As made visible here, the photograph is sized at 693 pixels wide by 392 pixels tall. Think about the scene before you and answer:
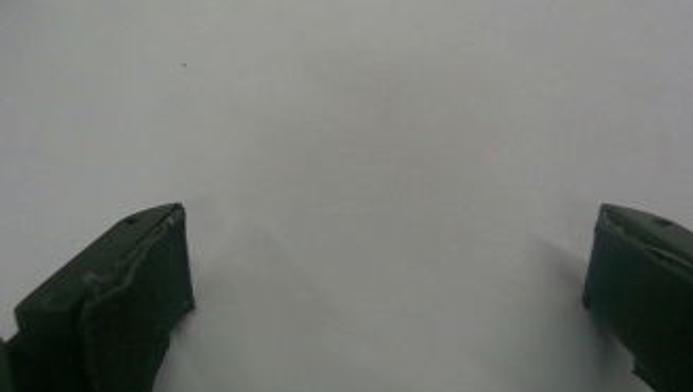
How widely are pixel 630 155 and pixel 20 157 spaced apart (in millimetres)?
157

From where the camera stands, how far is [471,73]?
0.13 metres

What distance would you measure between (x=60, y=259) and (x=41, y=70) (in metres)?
0.07

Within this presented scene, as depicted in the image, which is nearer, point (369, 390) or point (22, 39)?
point (369, 390)

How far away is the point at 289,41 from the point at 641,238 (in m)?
0.10

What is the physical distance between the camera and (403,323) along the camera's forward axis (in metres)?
0.10

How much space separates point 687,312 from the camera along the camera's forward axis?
2.53 inches

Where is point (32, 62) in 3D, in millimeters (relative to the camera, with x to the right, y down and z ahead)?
(-93, -40, 136)

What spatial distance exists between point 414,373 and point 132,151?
88 millimetres

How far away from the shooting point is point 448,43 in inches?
5.37

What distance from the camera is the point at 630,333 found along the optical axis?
76 mm

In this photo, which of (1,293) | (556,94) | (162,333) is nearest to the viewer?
(162,333)

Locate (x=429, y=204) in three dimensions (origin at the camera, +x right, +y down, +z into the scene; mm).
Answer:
(20, 2, 111)

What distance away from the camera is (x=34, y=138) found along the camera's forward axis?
122mm

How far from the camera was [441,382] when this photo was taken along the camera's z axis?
9.6 centimetres

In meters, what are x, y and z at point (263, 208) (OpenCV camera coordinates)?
(-0.020, 0.003, 0.113)

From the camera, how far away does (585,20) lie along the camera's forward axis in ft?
0.46

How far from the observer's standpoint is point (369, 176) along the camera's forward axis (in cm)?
11.5

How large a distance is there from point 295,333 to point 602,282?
62 mm

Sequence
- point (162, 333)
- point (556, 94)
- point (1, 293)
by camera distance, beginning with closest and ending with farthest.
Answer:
point (162, 333)
point (1, 293)
point (556, 94)

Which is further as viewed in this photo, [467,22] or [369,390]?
[467,22]

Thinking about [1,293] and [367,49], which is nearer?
[1,293]
